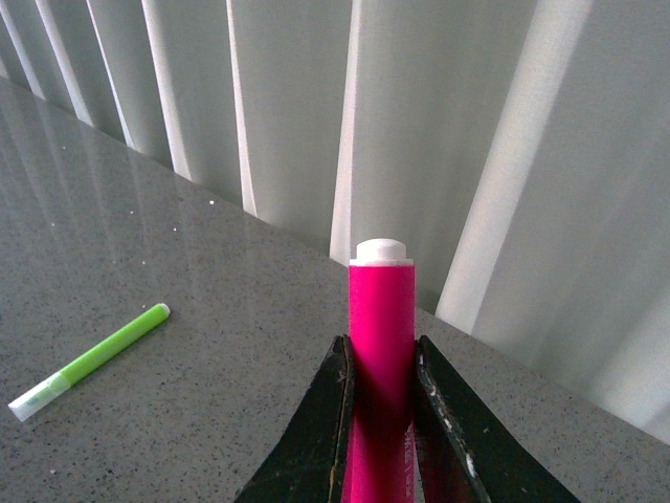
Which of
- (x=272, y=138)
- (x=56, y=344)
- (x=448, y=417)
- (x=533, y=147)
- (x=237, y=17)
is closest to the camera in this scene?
(x=448, y=417)

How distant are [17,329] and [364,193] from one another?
32.9 centimetres

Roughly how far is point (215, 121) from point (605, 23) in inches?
16.56

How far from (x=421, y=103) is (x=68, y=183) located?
47.8cm

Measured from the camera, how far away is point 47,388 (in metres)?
0.300

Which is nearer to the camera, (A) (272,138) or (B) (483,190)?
(B) (483,190)

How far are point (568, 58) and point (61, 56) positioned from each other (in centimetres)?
72.3

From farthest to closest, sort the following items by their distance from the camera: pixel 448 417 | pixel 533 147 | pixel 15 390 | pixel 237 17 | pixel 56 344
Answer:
pixel 237 17 > pixel 56 344 > pixel 15 390 > pixel 533 147 > pixel 448 417

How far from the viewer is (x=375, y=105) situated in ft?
1.123

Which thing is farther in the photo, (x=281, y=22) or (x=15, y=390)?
(x=281, y=22)

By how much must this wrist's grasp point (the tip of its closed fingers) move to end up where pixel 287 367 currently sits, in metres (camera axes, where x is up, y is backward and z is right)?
(-0.070, -0.248, -0.048)

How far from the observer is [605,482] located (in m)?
0.293

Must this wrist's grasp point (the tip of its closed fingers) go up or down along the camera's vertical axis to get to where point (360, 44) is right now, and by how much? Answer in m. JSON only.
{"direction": "up", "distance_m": 0.183}

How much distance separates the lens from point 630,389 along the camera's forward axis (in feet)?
1.100

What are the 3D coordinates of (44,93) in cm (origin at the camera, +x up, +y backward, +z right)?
(30.4, -77.1, -54.4)

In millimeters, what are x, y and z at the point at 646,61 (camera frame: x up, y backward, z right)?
(114, -242, 182)

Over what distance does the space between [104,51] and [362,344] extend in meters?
0.633

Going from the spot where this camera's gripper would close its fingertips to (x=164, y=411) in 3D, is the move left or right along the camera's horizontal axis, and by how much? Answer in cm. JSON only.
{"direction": "left", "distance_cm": 13.4}

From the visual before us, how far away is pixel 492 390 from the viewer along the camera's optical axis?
0.348 metres

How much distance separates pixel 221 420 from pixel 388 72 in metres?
0.295

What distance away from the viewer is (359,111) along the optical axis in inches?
13.52

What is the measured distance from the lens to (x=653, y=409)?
0.321 metres

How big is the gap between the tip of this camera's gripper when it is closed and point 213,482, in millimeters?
227

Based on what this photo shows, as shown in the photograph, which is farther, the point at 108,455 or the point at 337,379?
the point at 108,455

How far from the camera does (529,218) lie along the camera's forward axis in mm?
309

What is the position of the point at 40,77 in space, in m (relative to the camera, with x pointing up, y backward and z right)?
(0.323, -0.742, -0.531)

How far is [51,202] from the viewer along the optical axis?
518 mm
